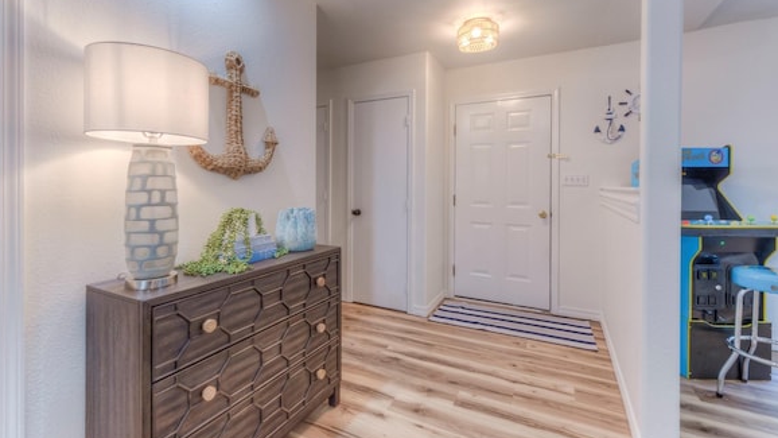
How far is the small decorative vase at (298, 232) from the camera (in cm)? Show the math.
Edges: (295, 207), (295, 252)
Physical span ≈ 21.9 cm
Span in pixels = 252 - 207 = 45 px
Focal length ≈ 340 px
Distance from the camera = focal length * physical span / span in pixels = 340 * 21.9 / 45 = 165.5 cm
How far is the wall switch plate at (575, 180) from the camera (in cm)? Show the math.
Edges: (561, 181), (589, 181)
Physical span ≈ 24.2 cm
Span in pixels = 589 - 561 = 28 px
Distance from the camera = focal length * physical span / span in pixels = 340 * 24.2 / 28 = 293.9 cm
